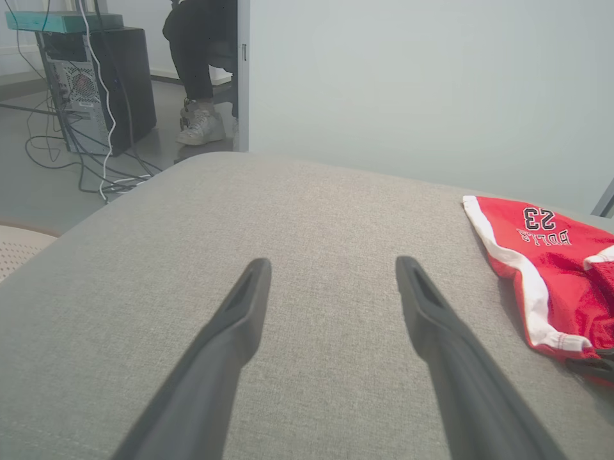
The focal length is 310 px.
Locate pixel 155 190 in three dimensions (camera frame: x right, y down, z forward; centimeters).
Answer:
(-19.7, -5.2, 43.2)

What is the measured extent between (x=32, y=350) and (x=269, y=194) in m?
0.274

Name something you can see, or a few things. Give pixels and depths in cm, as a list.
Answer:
- wall (440, 84): 72.8 cm

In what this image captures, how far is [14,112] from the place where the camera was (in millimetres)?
1902

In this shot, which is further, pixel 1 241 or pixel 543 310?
pixel 1 241

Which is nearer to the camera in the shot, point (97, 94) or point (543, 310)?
point (543, 310)

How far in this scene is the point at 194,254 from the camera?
1.014ft

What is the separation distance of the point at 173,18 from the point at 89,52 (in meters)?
0.389

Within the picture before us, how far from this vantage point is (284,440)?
0.616 ft

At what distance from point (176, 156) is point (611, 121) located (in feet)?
5.455

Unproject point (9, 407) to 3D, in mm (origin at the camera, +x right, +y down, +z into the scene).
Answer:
(-186, 111, 198)

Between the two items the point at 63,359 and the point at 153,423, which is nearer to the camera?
the point at 153,423

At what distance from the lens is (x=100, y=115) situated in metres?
1.346

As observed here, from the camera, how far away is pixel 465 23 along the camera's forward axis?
658mm

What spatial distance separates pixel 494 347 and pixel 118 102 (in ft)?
5.423

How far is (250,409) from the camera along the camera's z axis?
7.92 inches

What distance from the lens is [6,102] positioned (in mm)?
2084

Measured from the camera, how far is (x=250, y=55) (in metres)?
0.809
